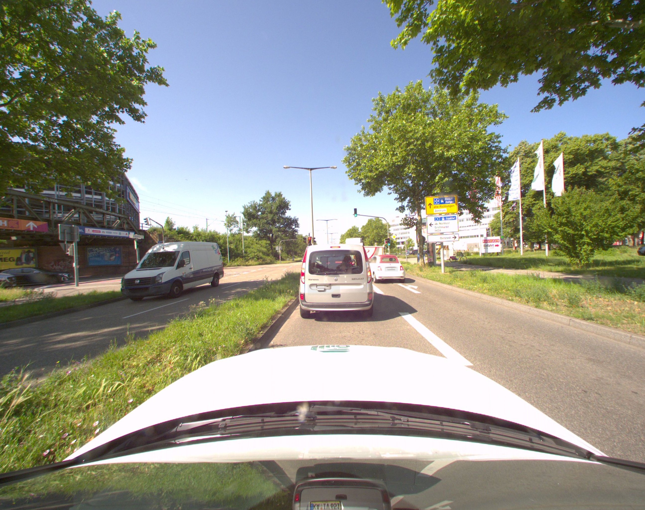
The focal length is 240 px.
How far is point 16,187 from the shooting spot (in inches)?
442

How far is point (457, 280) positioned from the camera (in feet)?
36.1

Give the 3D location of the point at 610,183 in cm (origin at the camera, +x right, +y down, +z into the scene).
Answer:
(2097, -511, 1787)

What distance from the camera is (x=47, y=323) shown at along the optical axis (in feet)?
23.4

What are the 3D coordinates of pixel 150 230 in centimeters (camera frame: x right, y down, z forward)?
(-2799, -363, 3833)

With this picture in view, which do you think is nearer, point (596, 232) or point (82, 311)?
point (82, 311)

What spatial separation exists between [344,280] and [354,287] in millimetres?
279

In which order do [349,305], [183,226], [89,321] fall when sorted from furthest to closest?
[183,226], [89,321], [349,305]

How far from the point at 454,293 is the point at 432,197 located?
8304 millimetres

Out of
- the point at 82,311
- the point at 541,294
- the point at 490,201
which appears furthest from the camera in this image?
the point at 490,201

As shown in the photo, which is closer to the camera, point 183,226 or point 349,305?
point 349,305

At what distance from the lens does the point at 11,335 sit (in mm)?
6058

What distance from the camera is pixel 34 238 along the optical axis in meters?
29.3

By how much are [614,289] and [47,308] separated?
18.6 m

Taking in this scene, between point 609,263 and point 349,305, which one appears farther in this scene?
point 609,263

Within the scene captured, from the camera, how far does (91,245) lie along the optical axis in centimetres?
3521

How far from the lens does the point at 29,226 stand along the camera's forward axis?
23754 millimetres

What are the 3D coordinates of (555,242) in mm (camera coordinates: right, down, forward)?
(14871, -677, 15684)

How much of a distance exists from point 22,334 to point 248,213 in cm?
6690

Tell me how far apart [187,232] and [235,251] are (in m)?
8.86

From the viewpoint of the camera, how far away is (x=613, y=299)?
20.7 ft

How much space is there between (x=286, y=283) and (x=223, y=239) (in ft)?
143

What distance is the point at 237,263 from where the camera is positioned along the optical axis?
4512 cm
